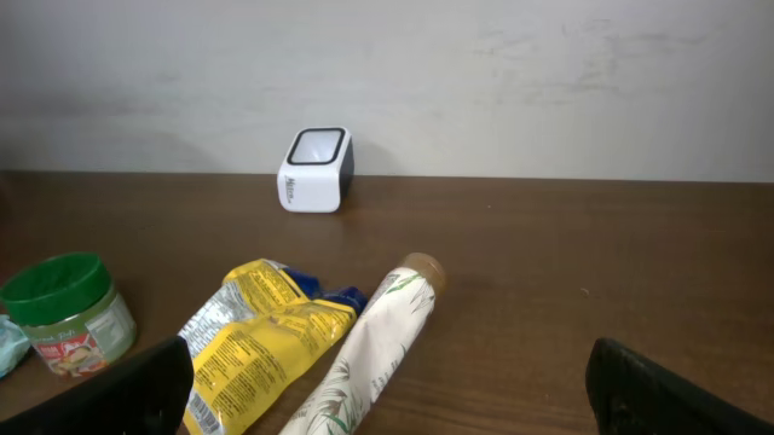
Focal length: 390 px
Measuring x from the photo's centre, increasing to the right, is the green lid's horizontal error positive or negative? Negative.
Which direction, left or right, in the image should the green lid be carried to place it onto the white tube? Right.
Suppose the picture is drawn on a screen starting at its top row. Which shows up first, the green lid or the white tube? The green lid.
